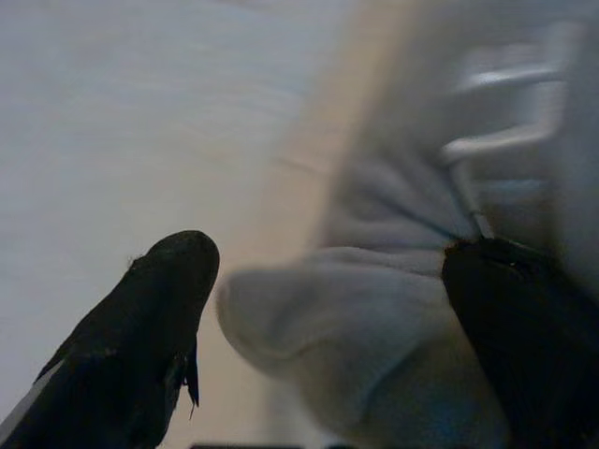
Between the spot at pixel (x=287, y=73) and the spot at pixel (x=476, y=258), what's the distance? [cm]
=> ~27 centimeters
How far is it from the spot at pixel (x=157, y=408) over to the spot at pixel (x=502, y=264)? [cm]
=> ~7 centimeters
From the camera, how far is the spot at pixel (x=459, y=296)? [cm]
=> ~10 centimeters
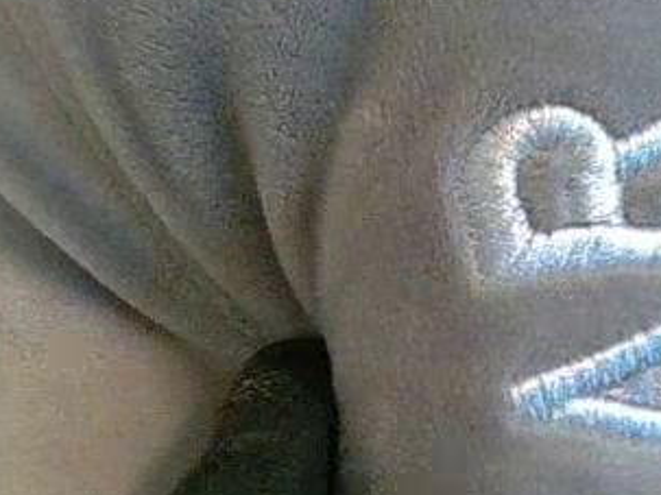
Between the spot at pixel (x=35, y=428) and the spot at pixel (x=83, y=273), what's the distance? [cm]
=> ~2 centimeters
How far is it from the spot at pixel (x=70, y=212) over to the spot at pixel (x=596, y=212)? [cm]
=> ~5 centimeters
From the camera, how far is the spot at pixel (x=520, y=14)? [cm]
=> ~7 centimeters
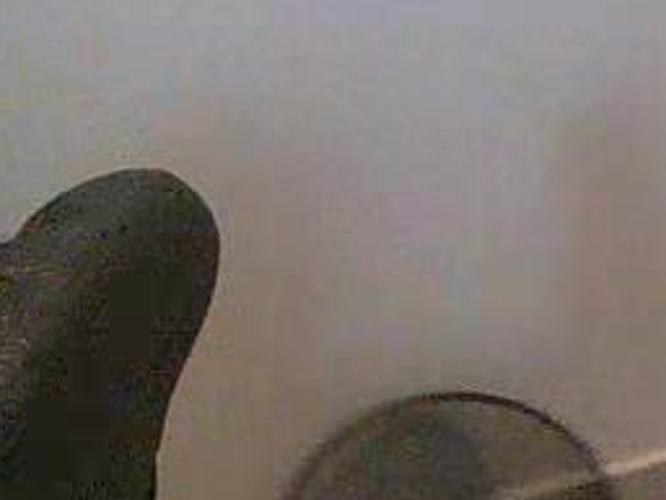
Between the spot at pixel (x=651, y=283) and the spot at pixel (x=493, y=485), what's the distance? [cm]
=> ~23 centimeters
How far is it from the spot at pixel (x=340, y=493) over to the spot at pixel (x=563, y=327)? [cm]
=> ~23 centimeters
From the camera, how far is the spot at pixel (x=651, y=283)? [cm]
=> ~83 centimeters
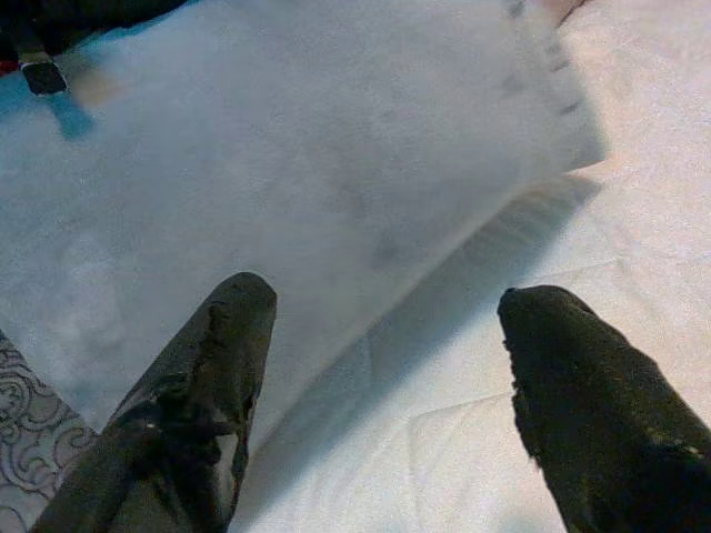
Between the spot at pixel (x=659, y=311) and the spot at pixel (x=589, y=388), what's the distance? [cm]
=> ~26 centimeters
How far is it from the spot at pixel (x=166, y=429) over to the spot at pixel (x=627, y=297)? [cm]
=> ~30 centimeters
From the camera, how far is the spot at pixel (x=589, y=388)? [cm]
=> ~7 centimeters
